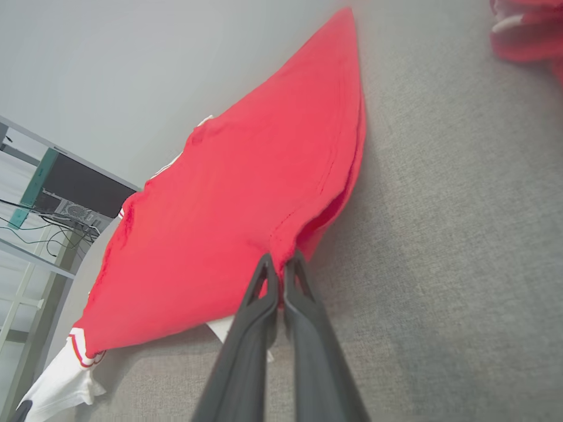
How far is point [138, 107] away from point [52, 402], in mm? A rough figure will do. 647 mm
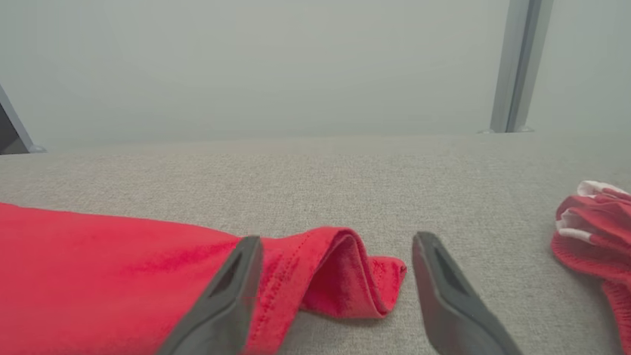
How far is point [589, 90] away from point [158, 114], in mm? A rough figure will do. 795 mm
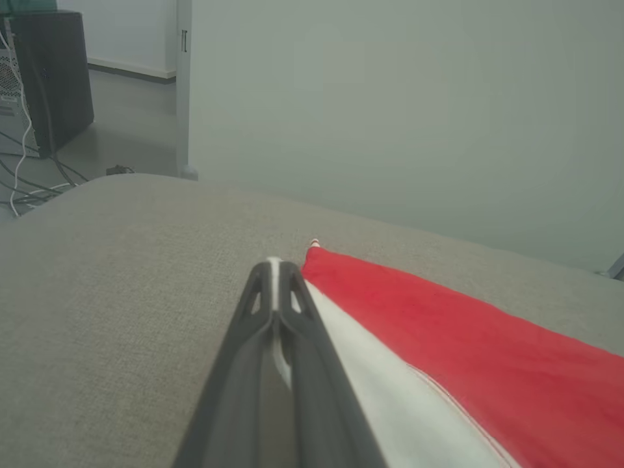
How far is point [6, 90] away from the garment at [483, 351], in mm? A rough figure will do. 1402 mm
